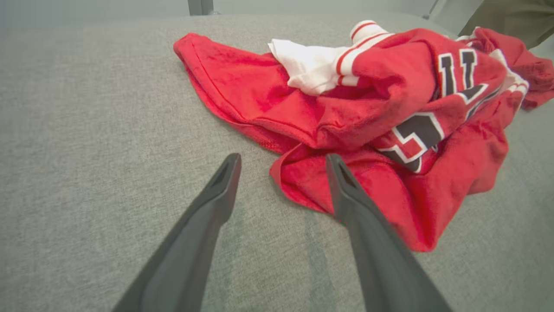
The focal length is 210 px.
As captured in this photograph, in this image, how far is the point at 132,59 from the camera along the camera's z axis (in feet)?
0.68

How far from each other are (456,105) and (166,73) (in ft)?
0.77

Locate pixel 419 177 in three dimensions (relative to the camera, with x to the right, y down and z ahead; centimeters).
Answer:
(9.8, 2.0, 14.3)

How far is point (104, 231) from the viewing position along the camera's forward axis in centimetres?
11.6

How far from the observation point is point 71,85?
0.574 ft

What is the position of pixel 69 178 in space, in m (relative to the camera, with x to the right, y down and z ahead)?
(-0.133, 0.019, 0.129)

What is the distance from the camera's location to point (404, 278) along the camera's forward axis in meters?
0.05

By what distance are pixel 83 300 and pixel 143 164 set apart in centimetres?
7.9

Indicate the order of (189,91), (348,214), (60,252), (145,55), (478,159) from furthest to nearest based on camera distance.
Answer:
(145,55) → (189,91) → (478,159) → (60,252) → (348,214)

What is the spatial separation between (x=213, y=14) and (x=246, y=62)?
521mm

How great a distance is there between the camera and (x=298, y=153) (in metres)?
0.15

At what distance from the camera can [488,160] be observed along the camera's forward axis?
5.89 inches

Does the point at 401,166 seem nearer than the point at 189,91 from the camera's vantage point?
Yes

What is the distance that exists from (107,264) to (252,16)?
354mm

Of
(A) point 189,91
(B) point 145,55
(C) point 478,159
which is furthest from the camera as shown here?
(B) point 145,55

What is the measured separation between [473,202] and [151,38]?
1.217ft

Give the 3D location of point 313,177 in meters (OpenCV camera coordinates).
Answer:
(0.025, 0.019, 0.140)

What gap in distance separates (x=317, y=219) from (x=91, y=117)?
0.19 meters

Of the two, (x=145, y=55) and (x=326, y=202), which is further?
(x=145, y=55)

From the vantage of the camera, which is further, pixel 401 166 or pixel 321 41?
pixel 321 41

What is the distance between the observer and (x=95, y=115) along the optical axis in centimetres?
15.9

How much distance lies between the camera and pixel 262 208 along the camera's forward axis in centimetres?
13.9

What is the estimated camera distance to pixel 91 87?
177 mm
